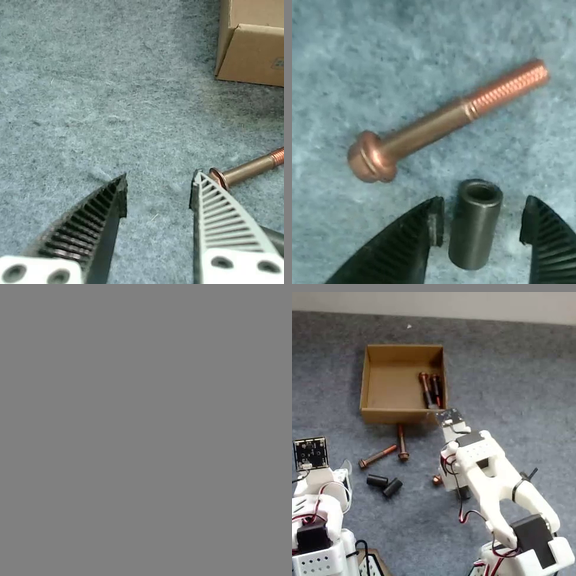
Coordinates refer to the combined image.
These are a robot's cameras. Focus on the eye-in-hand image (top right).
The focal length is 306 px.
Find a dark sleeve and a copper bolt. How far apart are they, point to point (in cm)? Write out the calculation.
Dark sleeve: pixel (476, 223), depth ≈ 11.2 cm
Copper bolt: pixel (441, 123), depth ≈ 10.5 cm
Offset across the image ≈ 3.8 cm
Depth offset = 11.2 − 10.5 = 0.7 cm
Distance = √(offset across the image² + depth offset²) = √(3.8² + 0.7²) = 3.9 cm
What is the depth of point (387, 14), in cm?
9.8
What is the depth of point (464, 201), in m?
0.111
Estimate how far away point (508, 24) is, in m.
0.099
